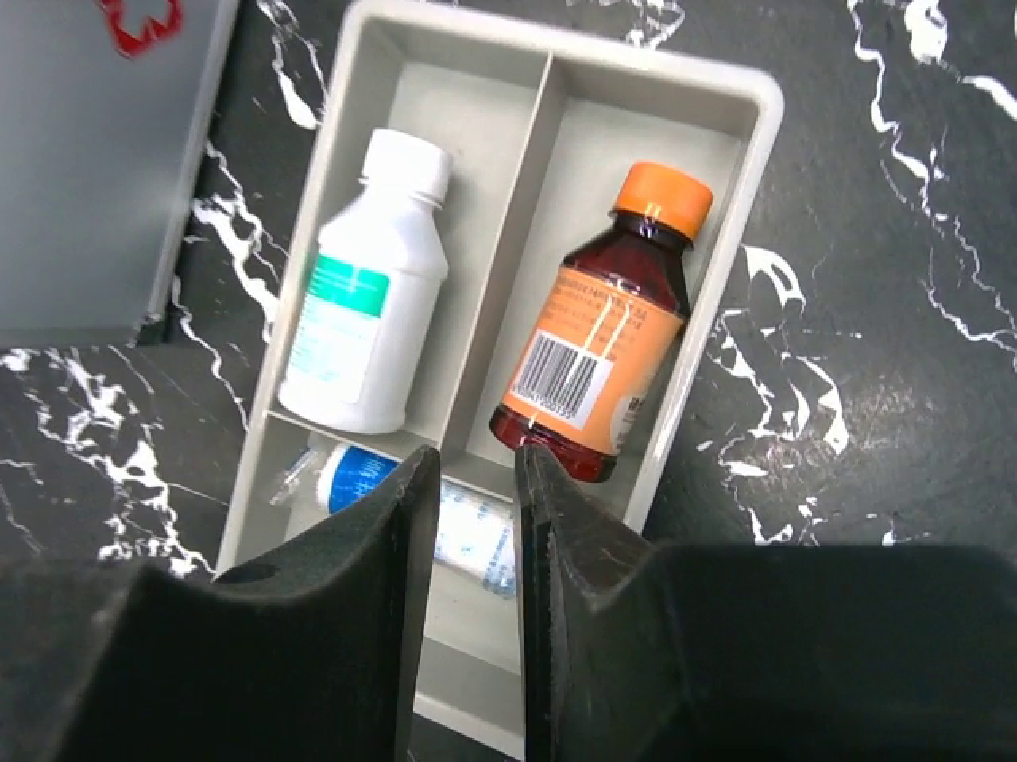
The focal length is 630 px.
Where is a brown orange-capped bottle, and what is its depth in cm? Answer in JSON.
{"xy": [615, 308], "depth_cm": 18.4}
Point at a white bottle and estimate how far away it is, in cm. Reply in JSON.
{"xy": [378, 273], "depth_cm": 20.0}
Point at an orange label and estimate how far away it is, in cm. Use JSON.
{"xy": [598, 345], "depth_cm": 18.6}
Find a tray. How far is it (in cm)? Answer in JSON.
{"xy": [545, 111], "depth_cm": 20.6}
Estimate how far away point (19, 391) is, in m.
0.29
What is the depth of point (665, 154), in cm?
22.0
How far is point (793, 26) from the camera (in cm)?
20.7
